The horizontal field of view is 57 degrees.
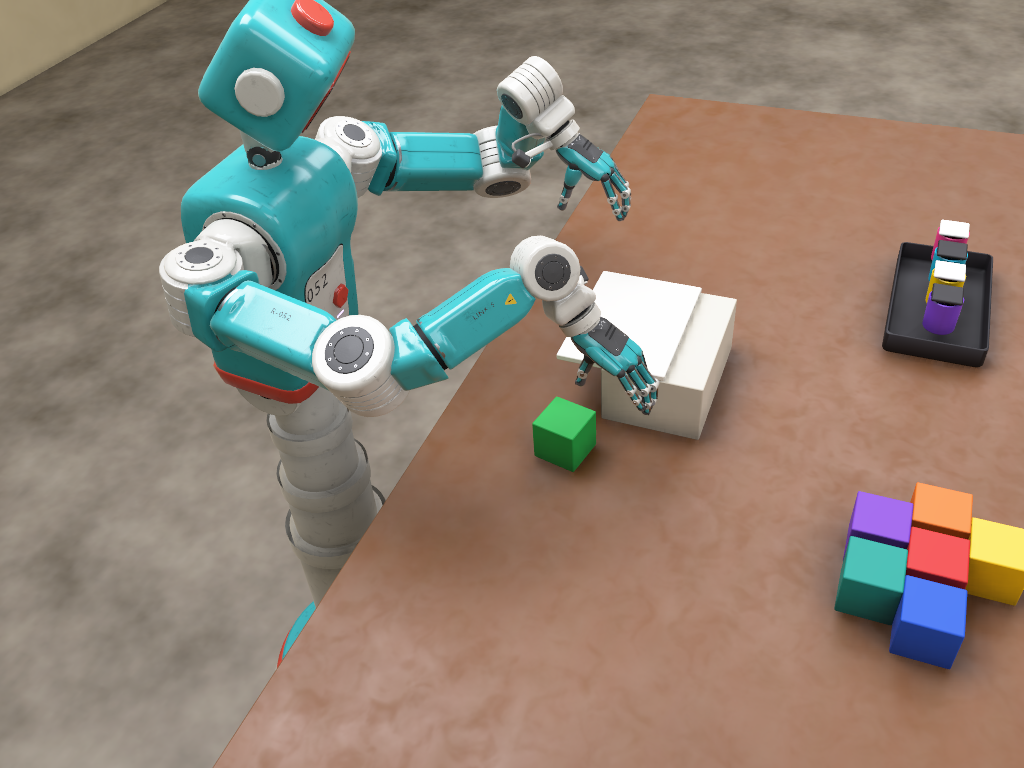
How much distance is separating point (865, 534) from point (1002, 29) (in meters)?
3.948

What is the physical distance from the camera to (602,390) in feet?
3.654

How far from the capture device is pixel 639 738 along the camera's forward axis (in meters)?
0.837

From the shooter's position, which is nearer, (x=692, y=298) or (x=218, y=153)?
(x=692, y=298)

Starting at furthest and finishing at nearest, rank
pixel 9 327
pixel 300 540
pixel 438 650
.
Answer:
1. pixel 9 327
2. pixel 300 540
3. pixel 438 650

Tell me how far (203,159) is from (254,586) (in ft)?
6.908

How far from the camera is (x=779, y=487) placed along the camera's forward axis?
104.6 cm

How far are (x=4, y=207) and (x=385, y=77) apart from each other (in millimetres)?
1603

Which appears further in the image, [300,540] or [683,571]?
[300,540]

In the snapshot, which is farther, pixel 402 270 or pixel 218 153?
pixel 218 153

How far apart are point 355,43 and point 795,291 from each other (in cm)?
358.0

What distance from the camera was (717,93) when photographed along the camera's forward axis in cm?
375.4

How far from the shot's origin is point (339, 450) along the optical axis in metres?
1.352

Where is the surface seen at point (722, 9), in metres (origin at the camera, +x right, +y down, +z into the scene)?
(0.985, -1.753, 4.414)

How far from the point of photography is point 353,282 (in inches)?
48.86

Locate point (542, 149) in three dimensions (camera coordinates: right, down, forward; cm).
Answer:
(3.6, -27.8, 111.7)

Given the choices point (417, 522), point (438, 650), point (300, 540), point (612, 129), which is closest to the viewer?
point (438, 650)

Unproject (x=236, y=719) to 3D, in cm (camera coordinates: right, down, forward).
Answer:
(-53.6, 65.2, 183.3)

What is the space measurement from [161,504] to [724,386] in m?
1.587

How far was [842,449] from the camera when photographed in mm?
1083

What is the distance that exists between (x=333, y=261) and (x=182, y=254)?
217 millimetres

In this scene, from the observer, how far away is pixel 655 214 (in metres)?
1.485

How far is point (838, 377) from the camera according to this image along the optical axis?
117.4 cm
